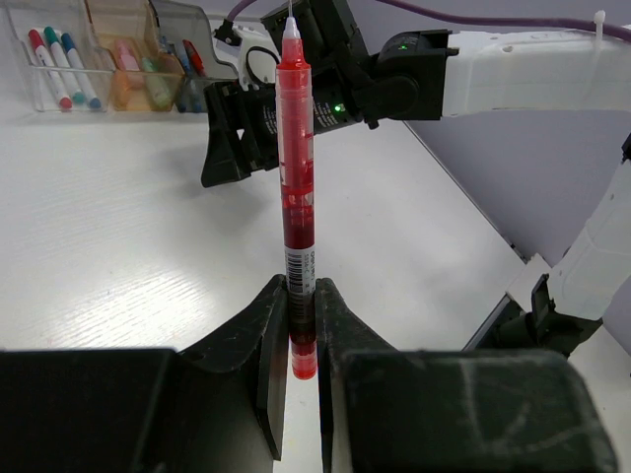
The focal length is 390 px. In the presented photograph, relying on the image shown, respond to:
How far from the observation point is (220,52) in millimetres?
416

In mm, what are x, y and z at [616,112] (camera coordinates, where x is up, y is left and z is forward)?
(216, -498, 637)

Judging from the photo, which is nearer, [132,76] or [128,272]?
[128,272]

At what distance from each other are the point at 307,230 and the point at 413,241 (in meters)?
0.53

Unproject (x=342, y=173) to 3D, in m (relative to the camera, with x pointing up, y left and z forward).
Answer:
(0.110, -0.039, 0.624)

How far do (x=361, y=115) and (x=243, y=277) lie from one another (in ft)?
0.71

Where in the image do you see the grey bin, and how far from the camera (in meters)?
[178, 18], 0.554 meters

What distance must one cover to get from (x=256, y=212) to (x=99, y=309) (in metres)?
0.21

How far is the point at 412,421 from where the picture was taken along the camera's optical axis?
0.03m

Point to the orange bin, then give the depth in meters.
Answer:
[111, 20], 0.503 meters

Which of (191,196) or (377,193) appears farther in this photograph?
(377,193)

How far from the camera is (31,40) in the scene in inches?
18.07

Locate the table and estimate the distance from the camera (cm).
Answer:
[109, 247], 37.9 cm

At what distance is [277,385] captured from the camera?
0.337ft

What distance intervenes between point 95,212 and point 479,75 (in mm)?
379

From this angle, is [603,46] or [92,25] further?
[92,25]

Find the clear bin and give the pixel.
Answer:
(39, 94)

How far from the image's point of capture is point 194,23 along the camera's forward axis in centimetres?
56.7

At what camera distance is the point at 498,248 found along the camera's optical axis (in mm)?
739

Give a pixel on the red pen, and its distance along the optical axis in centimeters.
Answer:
[297,168], 10.5 centimeters

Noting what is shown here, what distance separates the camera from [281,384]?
112 mm

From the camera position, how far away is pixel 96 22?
49.2 centimetres
